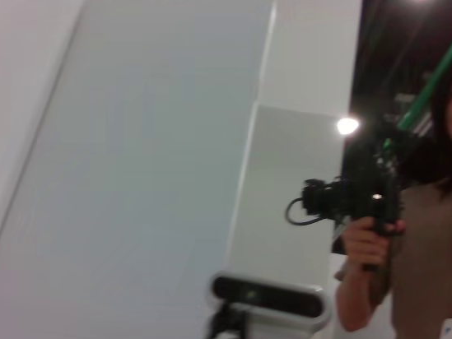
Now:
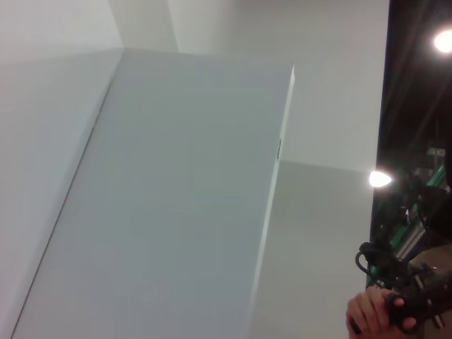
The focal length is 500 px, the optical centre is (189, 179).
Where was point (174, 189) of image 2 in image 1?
[148, 131]
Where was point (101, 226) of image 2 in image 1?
[72, 169]
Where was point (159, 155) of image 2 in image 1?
[132, 95]
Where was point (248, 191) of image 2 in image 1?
[225, 134]
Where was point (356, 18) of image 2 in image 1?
out of view
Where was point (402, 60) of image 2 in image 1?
[376, 3]
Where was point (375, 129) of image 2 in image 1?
[348, 73]
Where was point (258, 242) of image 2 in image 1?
[234, 186]
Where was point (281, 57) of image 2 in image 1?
out of view
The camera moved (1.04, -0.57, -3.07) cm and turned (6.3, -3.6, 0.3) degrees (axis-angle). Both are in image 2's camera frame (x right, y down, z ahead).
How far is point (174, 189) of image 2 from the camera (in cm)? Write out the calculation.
Match in image 1: (148, 131)
Lens distortion: small
Without the rotation = (148, 131) rotated by (-6.3, 3.6, -0.3) degrees = (180, 186)
Disparity in x = 180 − 174 = 6 px, too small to triangulate
Estimated depth ≈ 91.6 cm
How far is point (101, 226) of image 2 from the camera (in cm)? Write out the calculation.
Match in image 1: (72, 169)
Lens distortion: small
Without the rotation = (72, 169) rotated by (-6.3, 3.6, -0.3) degrees = (104, 224)
Disparity in x = 104 − 101 = 3 px, too small to triangulate
Estimated depth ≈ 89.5 cm
